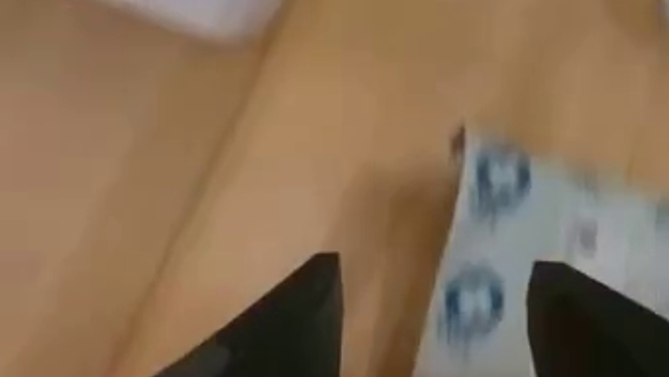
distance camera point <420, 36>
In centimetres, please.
About 31.6 centimeters from the camera.
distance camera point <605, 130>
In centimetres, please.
About 33.7 centimeters from the camera.
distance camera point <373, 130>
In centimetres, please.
About 30.0 centimeters from the camera.
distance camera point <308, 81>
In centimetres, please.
About 29.6 centimeters from the camera.
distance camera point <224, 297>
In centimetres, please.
About 27.0 centimeters from the camera.
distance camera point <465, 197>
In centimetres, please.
About 30.4 centimeters from the camera.
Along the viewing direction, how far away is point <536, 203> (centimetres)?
Looks like 31.5 centimeters.
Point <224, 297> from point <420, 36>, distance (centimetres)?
About 15.8 centimeters apart.
